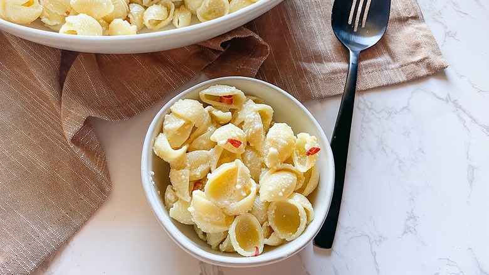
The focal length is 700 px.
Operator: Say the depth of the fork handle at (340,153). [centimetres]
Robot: 47.3 cm
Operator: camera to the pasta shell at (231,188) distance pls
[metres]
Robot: 0.419 m
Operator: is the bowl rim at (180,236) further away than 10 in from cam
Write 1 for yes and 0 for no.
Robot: 1
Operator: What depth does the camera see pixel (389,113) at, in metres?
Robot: 0.507 m
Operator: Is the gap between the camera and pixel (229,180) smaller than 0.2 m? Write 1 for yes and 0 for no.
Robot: 0
